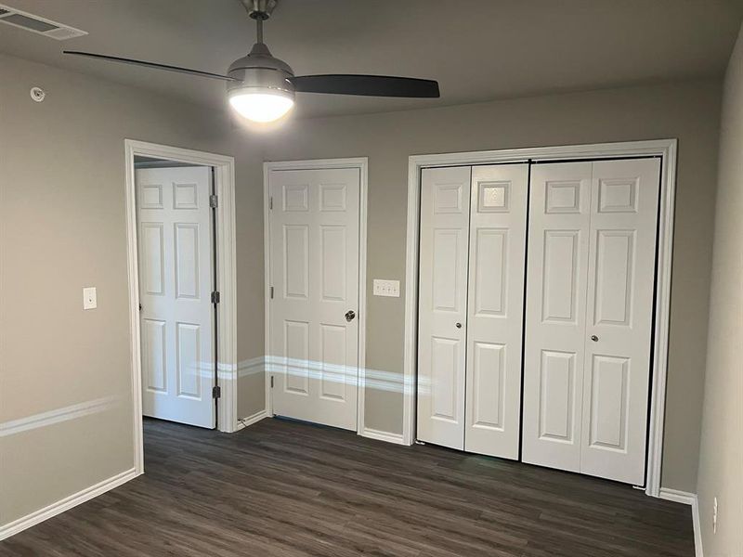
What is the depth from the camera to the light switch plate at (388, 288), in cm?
403.1
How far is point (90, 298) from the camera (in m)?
3.145
